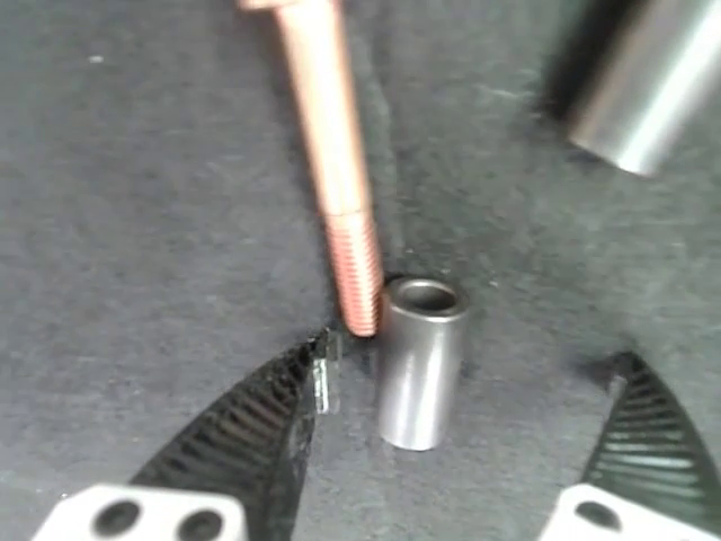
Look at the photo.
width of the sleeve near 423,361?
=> approximately 19 millimetres
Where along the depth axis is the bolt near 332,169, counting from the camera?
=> approximately 101 millimetres
